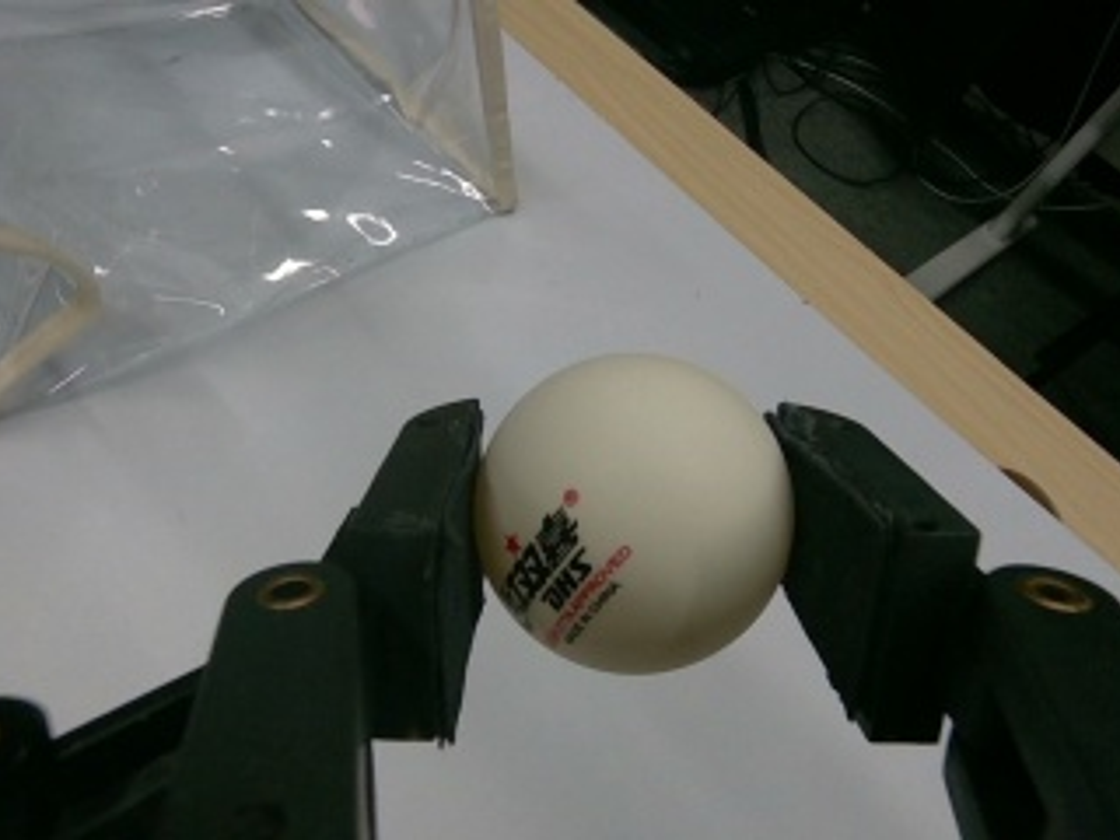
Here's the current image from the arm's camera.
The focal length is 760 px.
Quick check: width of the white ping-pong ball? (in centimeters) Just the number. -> 3.4
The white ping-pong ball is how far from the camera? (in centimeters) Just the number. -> 7.5
